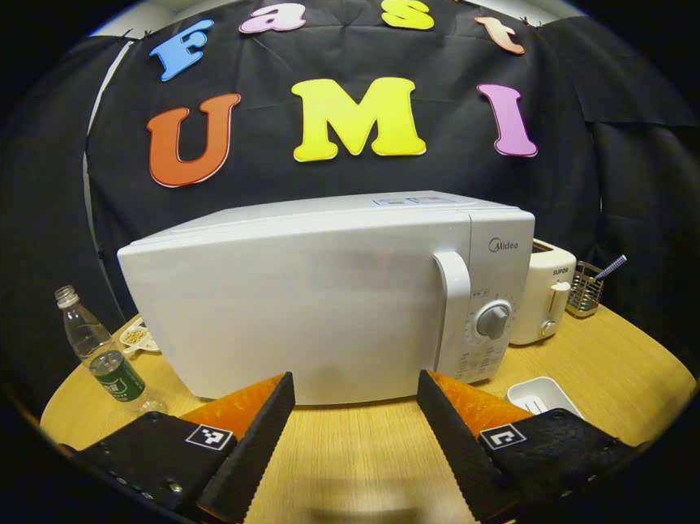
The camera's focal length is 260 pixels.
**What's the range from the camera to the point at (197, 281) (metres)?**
0.181 m from the camera.

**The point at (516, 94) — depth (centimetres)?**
About 51.2 cm.

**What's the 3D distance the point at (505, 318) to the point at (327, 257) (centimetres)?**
They're about 16.7 cm apart.

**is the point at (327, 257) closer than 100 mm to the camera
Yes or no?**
No.

